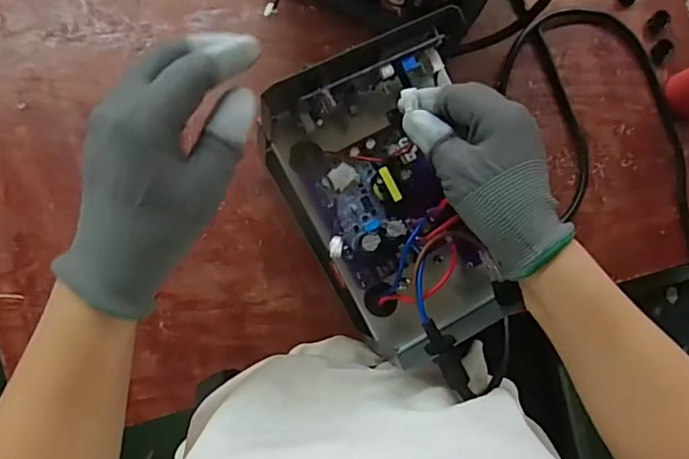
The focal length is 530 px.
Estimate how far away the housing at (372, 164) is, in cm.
39.1
